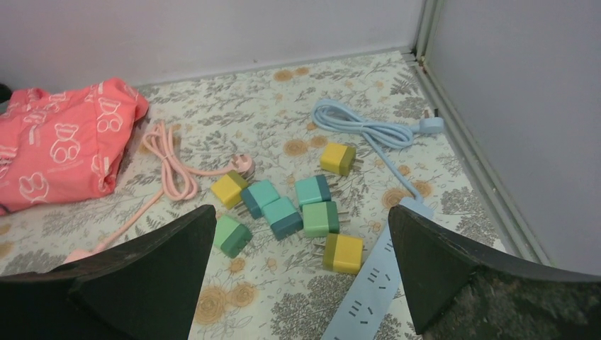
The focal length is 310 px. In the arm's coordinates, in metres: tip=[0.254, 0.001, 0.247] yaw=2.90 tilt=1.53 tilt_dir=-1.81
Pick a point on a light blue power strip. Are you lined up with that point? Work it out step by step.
Light blue power strip: pixel (363, 307)
Spot straight below the gripper: (325, 322)
Offset right in the image ≈ 0.042 m
Offset up in the image ≈ 0.007 m
Image right, in the arm's axes = (cos(yaw), sin(yaw)) = (cos(2.90), sin(2.90)) = (-0.971, 0.239)
Image up, in the arm's axes = (-sin(yaw), cos(yaw)) = (-0.239, -0.971)
Move = offset right · image right + offset up · image up = 0.042 · (-0.971, 0.239) + 0.007 · (-0.239, -0.971) = (-0.042, 0.003) m
Goal = tip + move = (0.254, 0.001) + (-0.042, 0.003) = (0.212, 0.004) m
Distance to move = √((-0.042)² + 0.003²) = 0.042 m
Lined up (within 0.02 m)? 0.042 ≥ 0.02, so no
